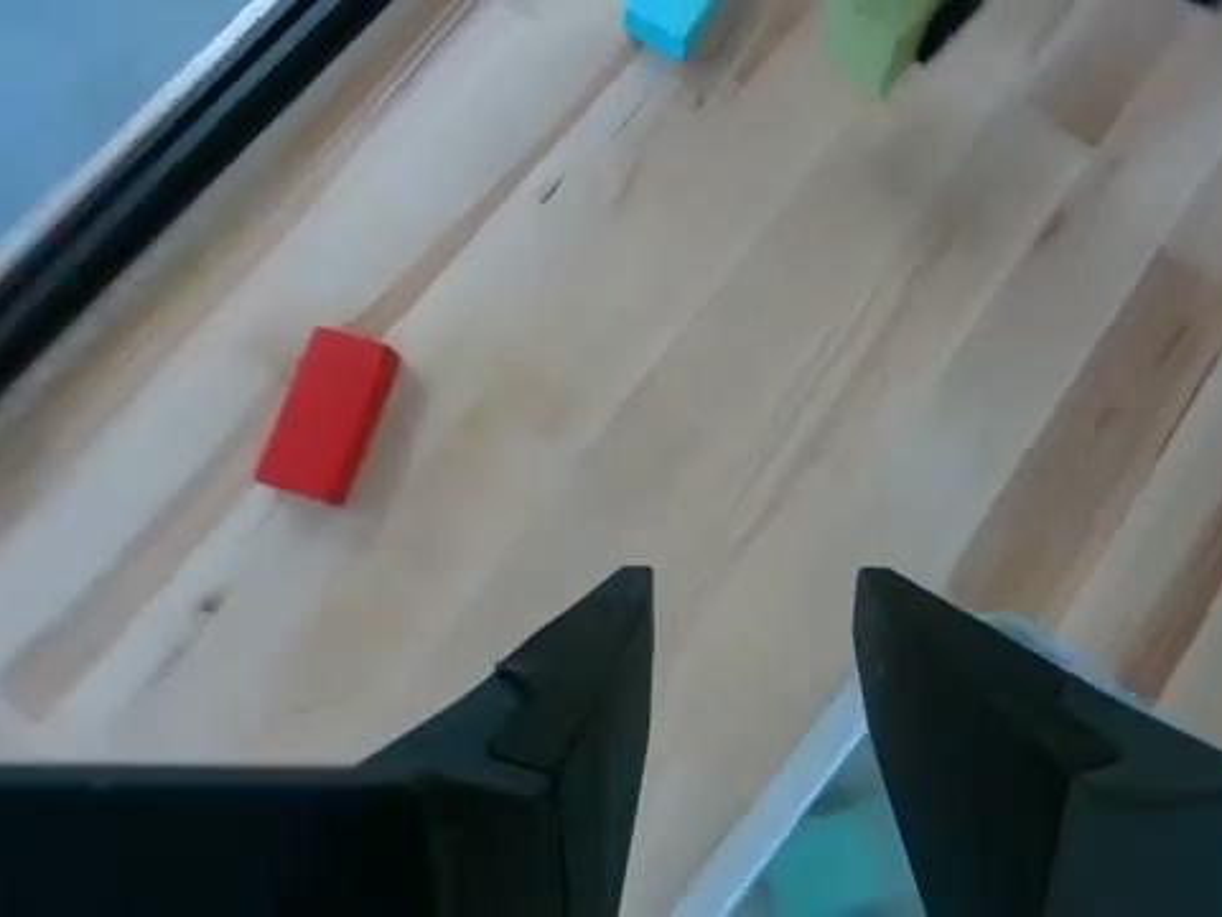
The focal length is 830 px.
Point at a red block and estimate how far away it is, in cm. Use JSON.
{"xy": [329, 416], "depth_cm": 28.3}
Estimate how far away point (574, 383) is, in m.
0.304
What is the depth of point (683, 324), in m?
0.310
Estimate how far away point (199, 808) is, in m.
0.034
